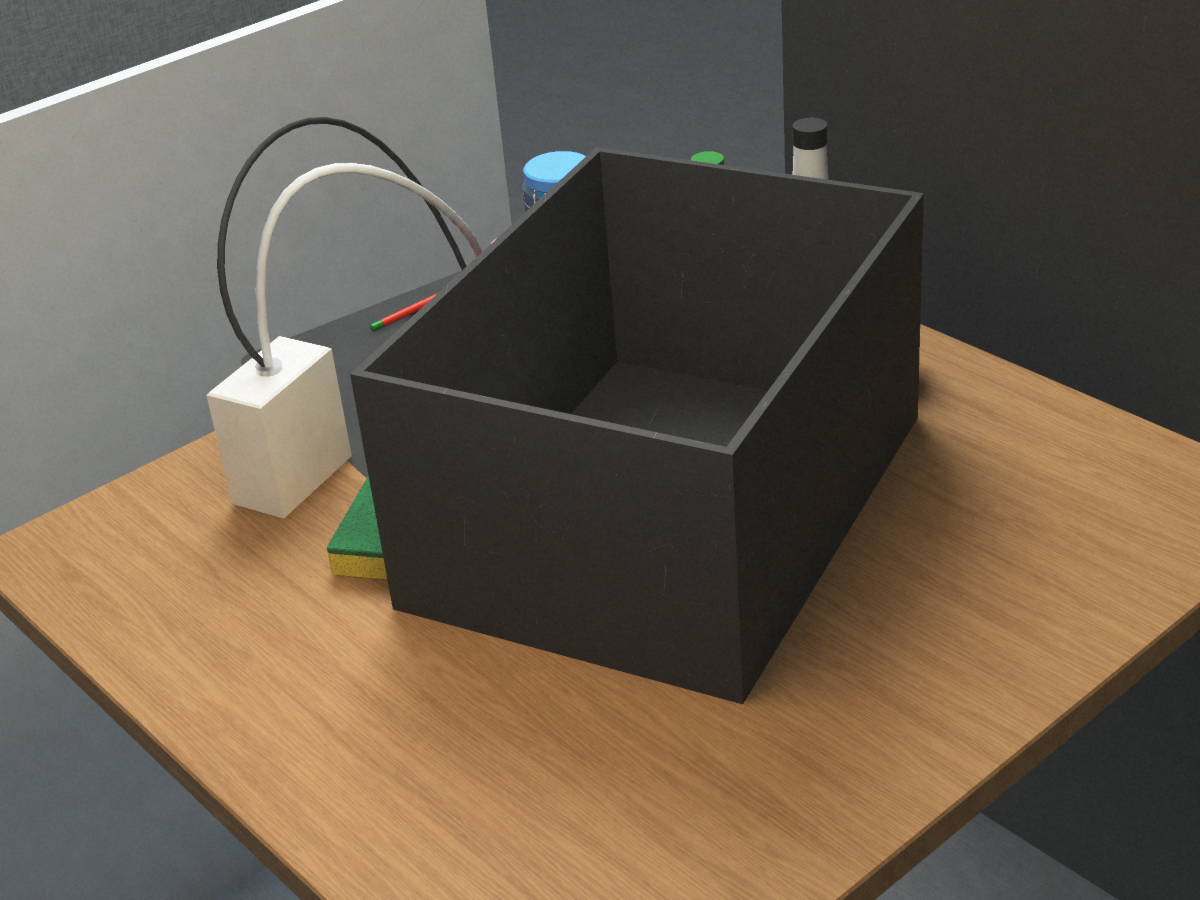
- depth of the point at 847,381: 1.4 meters
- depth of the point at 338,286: 2.1 meters
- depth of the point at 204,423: 2.0 meters
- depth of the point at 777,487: 1.3 meters
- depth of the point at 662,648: 1.3 meters
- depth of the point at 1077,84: 1.7 meters
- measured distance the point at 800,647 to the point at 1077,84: 0.7 meters
